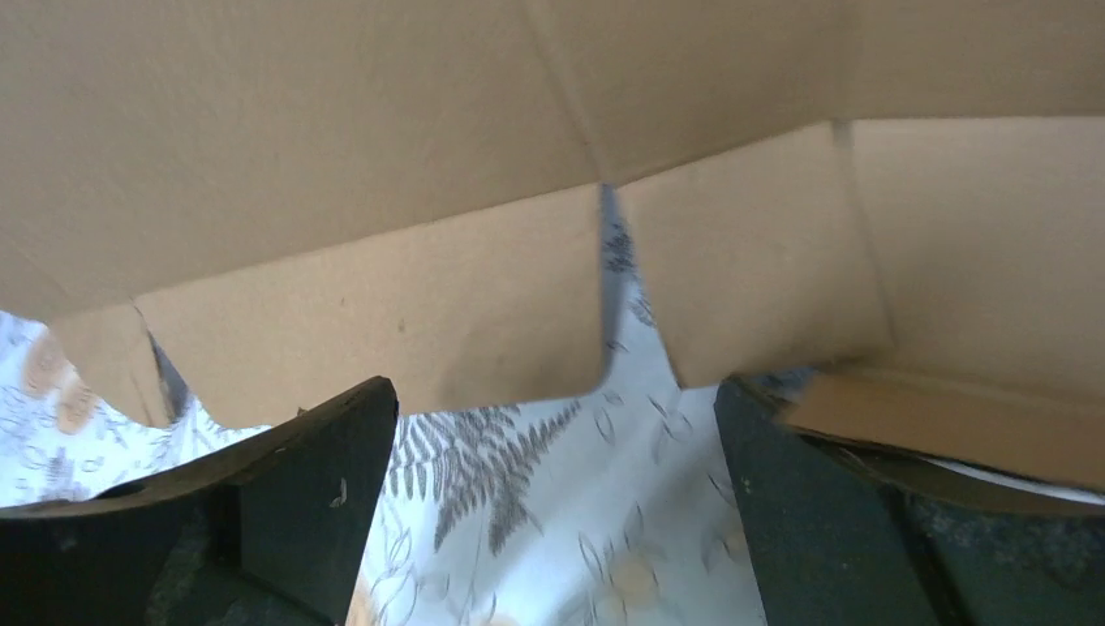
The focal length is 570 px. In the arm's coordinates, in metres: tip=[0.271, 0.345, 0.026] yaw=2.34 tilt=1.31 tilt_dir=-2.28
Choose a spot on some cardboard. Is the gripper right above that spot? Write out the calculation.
Cardboard: at (301, 176)
Where the gripper would land: (581, 409)
Offset right in the picture ≈ -0.056 m
Offset up in the picture ≈ 0.053 m
Picture right, in the arm's axes = (cos(yaw), sin(yaw)) = (cos(2.34), sin(2.34)) = (-0.696, 0.718)
Picture up, in the arm's axes = (-sin(yaw), cos(yaw)) = (-0.718, -0.696)
Move = offset right · picture right + offset up · picture up = -0.056 · (-0.696, 0.718) + 0.053 · (-0.718, -0.696) = (0.001, -0.077) m
Goal = tip + move = (0.271, 0.345) + (0.001, -0.077) = (0.272, 0.268) m
Distance to move = √(0.001² + (-0.077)²) = 0.077 m
Lined up (within 0.02 m)? 0.077 ≥ 0.02, so no
